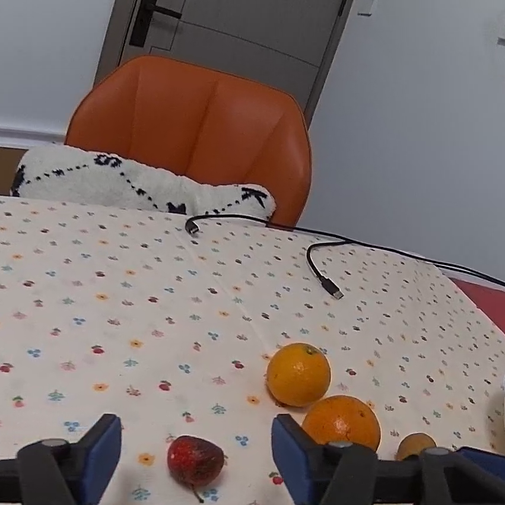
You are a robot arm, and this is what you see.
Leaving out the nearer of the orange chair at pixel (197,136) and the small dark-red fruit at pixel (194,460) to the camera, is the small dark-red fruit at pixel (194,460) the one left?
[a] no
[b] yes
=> [a] no
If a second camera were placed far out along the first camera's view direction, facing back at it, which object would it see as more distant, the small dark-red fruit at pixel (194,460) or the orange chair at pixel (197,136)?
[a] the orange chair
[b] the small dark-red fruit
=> [b] the small dark-red fruit
